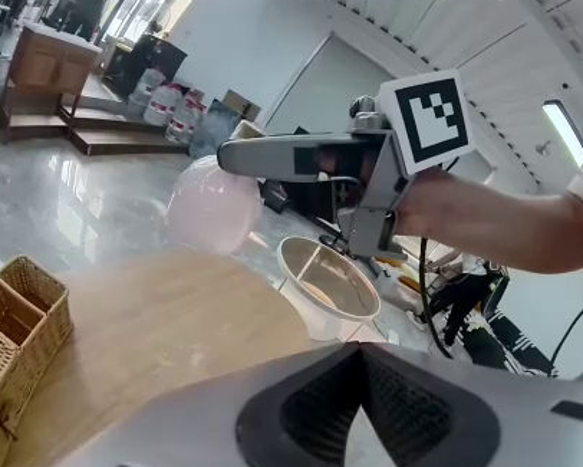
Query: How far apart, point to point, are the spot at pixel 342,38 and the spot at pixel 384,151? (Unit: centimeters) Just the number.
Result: 398
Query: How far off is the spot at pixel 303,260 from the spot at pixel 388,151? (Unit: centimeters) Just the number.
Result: 124
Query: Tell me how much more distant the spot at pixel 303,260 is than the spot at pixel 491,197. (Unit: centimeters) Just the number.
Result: 121
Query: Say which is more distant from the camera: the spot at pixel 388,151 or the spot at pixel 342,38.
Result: spot at pixel 342,38
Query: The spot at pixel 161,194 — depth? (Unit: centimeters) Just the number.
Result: 182
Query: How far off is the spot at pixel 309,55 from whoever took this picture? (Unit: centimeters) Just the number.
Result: 278
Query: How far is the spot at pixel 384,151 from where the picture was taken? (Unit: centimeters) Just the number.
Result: 13
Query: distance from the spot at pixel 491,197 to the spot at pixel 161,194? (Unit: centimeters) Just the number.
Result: 214
